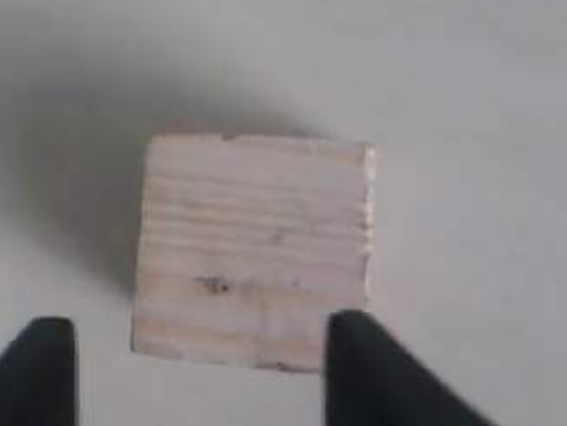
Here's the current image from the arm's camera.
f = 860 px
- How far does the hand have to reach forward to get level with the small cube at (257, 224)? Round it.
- About 0.06 m, forward only.
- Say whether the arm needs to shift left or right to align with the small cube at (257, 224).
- Right, no doubt.
